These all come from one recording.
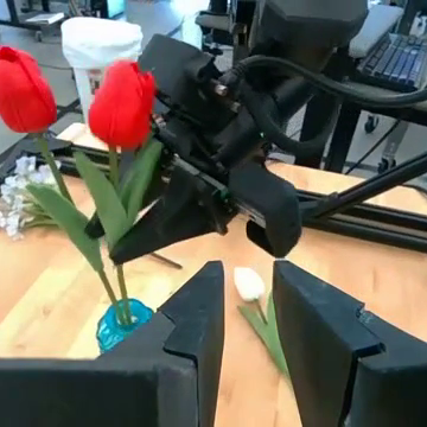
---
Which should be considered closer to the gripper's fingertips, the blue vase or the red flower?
The red flower
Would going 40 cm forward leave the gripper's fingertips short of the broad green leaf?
No
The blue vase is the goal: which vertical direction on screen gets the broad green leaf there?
Down
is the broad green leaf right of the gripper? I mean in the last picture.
No
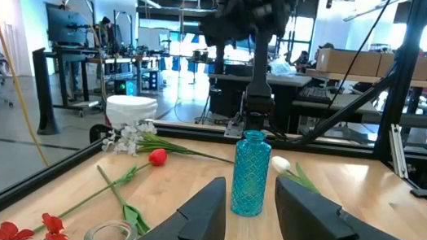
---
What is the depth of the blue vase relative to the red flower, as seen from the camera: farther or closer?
Farther
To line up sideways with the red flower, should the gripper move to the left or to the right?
Left
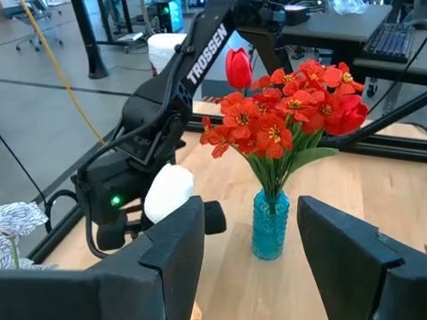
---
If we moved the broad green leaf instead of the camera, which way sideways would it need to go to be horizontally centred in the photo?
Left
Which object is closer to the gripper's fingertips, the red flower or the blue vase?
The red flower
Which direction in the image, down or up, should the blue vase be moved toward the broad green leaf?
Up
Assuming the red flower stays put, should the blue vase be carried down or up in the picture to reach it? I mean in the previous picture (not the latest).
Down
